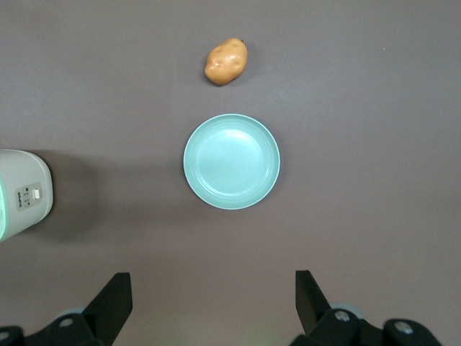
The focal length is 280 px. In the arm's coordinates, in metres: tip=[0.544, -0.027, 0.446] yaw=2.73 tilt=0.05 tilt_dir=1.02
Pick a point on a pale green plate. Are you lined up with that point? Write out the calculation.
Pale green plate: at (232, 161)
Spot straight below the gripper: (231, 163)
Offset right in the picture ≈ 0.002 m
Offset up in the picture ≈ 0.003 m
Picture right, in the arm's axes = (cos(yaw), sin(yaw)) = (cos(2.73), sin(2.73)) = (-0.916, 0.400)
Picture up, in the arm's axes = (-sin(yaw), cos(yaw)) = (-0.400, -0.916)
Move = offset right × picture right + offset up × picture up = 0.002 × (-0.916, 0.400) + 0.003 × (-0.400, -0.916) = (-0.003, -0.002) m
New position = tip + move = (0.544, -0.027) + (-0.003, -0.002) = (0.541, -0.029) m
Length of the move = √((-0.003)² + (-0.002)²) = 0.004 m
Lined up (within 0.02 m)? 0.004 < 0.02, so yes
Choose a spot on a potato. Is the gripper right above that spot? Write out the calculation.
Potato: at (225, 61)
Spot straight below the gripper: (231, 163)
Offset right in the picture ≈ -0.005 m
Offset up in the picture ≈ 0.194 m
Picture right, in the arm's axes = (cos(yaw), sin(yaw)) = (cos(2.73), sin(2.73)) = (-0.916, 0.400)
Picture up, in the arm's axes = (-sin(yaw), cos(yaw)) = (-0.400, -0.916)
Move = offset right × picture right + offset up × picture up = -0.005 × (-0.916, 0.400) + 0.194 × (-0.400, -0.916) = (-0.073, -0.180) m
New position = tip + move = (0.544, -0.027) + (-0.073, -0.180) = (0.471, -0.207) m
Length of the move = √((-0.073)² + (-0.180)²) = 0.194 m
Lined up (within 0.02 m)? 0.194 ≥ 0.02, so no
